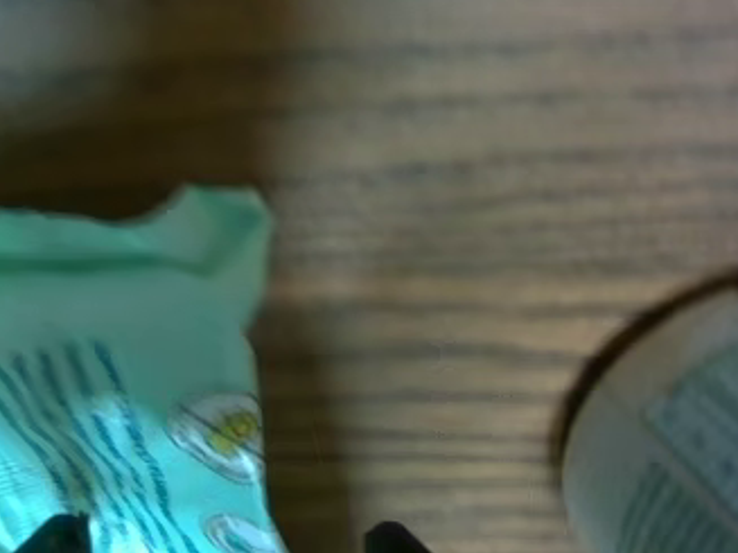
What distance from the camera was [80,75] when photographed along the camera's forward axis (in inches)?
3.59

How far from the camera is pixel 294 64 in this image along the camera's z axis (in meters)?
0.098

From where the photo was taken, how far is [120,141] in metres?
0.096

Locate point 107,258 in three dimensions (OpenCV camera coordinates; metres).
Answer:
(-0.034, -0.002, 0.090)

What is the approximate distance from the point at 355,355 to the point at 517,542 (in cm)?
6.0

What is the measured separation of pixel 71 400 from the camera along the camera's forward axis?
0.089 meters

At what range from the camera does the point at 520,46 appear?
0.348 feet

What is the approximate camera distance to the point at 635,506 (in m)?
0.121

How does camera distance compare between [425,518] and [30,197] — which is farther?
[425,518]

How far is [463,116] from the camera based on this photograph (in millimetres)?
108

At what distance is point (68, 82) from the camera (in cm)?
9.1

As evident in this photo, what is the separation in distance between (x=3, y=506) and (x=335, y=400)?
56 millimetres

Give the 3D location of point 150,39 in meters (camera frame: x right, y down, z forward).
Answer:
(-0.028, -0.031, 0.092)

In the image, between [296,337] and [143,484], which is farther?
[296,337]

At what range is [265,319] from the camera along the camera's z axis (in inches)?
4.53

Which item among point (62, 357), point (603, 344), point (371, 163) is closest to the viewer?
point (62, 357)

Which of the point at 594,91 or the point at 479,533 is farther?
the point at 479,533

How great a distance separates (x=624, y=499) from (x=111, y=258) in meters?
0.089

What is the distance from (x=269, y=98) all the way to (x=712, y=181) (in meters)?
0.071

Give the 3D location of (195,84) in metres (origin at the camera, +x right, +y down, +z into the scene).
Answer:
(-0.023, -0.026, 0.096)

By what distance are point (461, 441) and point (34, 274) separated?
82mm

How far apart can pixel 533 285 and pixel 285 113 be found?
5.0cm

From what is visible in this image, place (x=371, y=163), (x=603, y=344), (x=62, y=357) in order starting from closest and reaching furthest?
(x=62, y=357) → (x=371, y=163) → (x=603, y=344)
